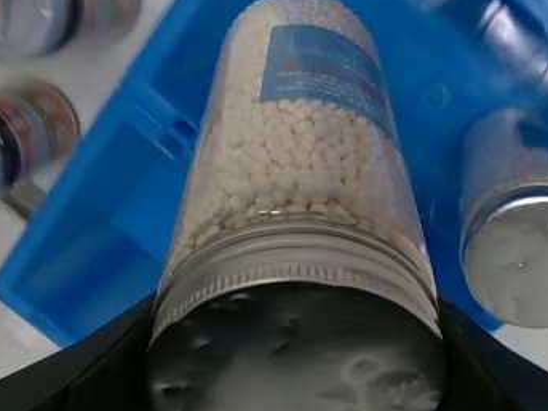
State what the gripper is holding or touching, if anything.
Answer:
It appears to be holding a clear container of pale beads with a silver lid.
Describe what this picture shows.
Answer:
A clear container of small pale beads with a dented silver metal lid is seen close up above a blue plastic tray, with other containers lying around it on a white surface.
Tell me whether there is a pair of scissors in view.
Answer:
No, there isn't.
Tell me: point column 473, row 357 or point column 382, row 216, which is nearer the camera?
Answer:
Comparing point column 473, row 357 with point column 382, row 216, the nearer to the camera is point column 473, row 357.
For this photo, is point column 101, row 370 or point column 542, row 67 closer to the camera?
Answer:
In the comparison between point column 101, row 370 and point column 542, row 67, the closer to the camera is point column 101, row 370.
Camera-wise, the pale bead-filled bottle at pixel column 297, row 208 or point column 147, row 183, which is closer?
Answer:
Depth-wise, of the pale bead-filled bottle at pixel column 297, row 208 and point column 147, row 183, the nearer is the pale bead-filled bottle at pixel column 297, row 208.
